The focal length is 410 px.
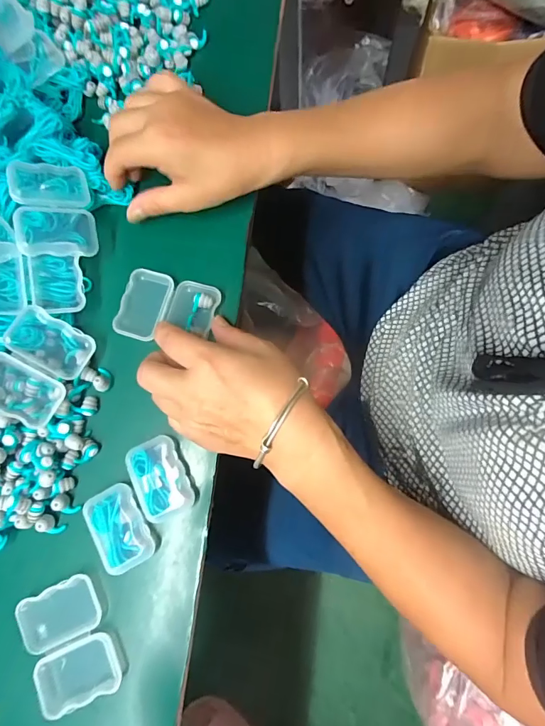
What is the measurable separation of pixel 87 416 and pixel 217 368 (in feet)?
0.420

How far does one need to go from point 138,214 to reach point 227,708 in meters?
1.043

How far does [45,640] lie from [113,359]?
19.7cm

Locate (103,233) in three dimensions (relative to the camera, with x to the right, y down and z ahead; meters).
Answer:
(-0.144, -0.110, 0.337)

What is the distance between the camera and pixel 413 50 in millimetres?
720

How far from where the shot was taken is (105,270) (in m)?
0.328

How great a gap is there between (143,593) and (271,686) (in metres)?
0.853

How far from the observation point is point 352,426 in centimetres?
47.5

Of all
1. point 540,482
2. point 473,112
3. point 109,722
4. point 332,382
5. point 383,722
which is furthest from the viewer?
point 383,722

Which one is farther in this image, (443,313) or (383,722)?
(383,722)

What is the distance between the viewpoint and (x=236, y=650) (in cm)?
93.9

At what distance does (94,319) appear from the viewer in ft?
1.051

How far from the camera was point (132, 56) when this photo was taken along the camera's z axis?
0.351 meters

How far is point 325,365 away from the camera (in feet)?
1.821

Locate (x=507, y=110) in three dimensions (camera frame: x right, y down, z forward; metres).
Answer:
(0.169, -0.183, 0.298)

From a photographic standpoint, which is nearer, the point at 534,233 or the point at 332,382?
the point at 534,233

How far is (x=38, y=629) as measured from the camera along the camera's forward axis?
0.270 metres

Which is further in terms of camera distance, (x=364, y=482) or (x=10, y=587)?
(x=10, y=587)

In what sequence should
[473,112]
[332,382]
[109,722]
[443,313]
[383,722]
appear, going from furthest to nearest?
[383,722], [332,382], [443,313], [473,112], [109,722]

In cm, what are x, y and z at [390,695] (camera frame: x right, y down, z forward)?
(25.6, 72.6, 91.3)

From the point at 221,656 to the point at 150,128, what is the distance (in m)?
1.055

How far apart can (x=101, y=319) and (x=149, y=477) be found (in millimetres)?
132

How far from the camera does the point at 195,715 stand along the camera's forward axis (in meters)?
0.850
